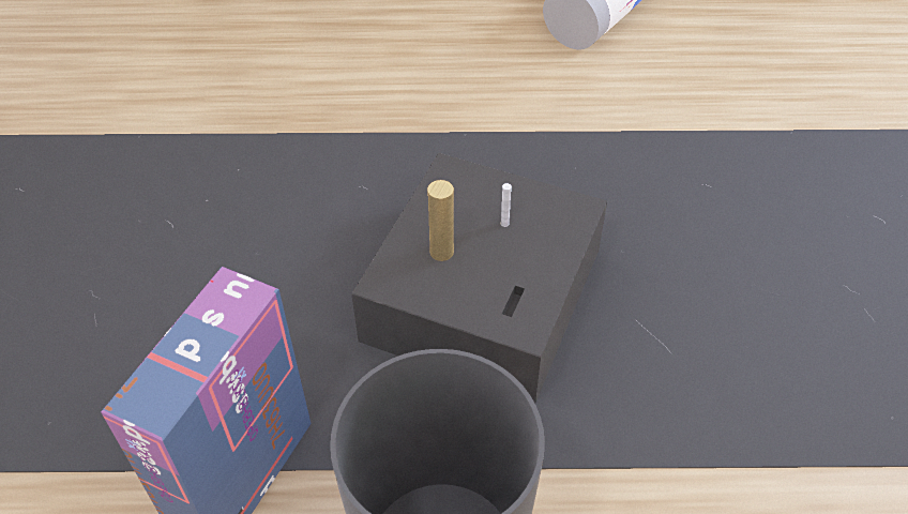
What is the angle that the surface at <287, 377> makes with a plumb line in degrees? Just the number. 0
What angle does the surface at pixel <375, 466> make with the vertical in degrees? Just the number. 3
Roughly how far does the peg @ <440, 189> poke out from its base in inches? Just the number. 1.8
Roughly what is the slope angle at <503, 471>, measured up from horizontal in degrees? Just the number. 87
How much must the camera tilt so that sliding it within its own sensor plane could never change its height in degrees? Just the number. 40
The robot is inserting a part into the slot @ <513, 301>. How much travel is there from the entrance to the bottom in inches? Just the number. 0.3
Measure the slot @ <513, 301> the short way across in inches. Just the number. 0.2
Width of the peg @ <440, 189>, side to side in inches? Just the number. 0.5
